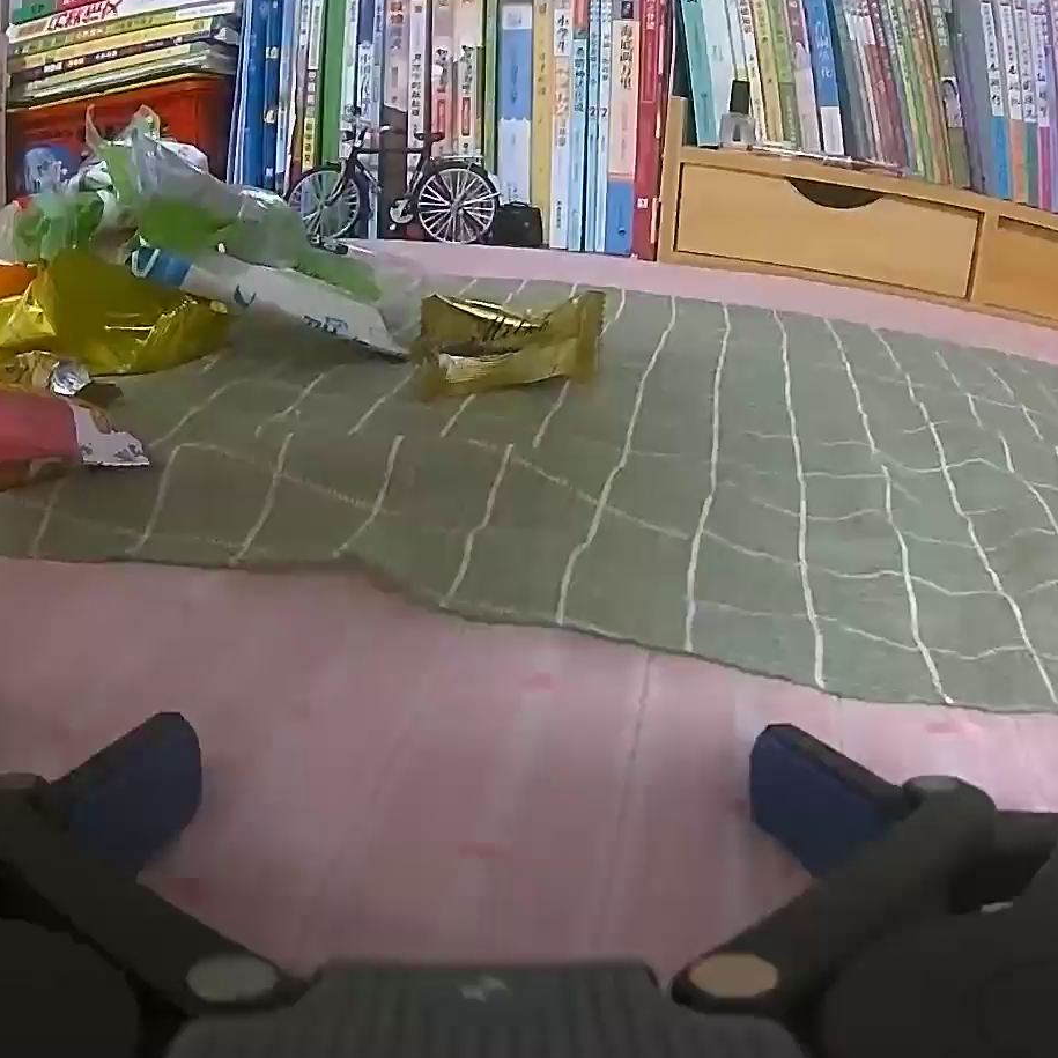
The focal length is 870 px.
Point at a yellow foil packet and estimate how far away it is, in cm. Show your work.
Position in the image: (472, 347)
Opposite edges: (419, 348), (597, 340)
Size in the image = √((597 - 419)² + (348 - 340)²) = 178 px
Physical size ≈ 6.8 cm
Depth = focal length · physical size / size in the image = 870 · 6.8 / 178 = 33.2 cm
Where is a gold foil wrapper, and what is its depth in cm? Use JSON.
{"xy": [87, 310], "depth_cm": 30.7}
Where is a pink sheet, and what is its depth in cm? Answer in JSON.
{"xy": [434, 785], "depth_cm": 14.7}
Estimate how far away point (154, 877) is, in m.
0.124
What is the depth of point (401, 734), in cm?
15.8
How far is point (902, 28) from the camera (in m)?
0.539
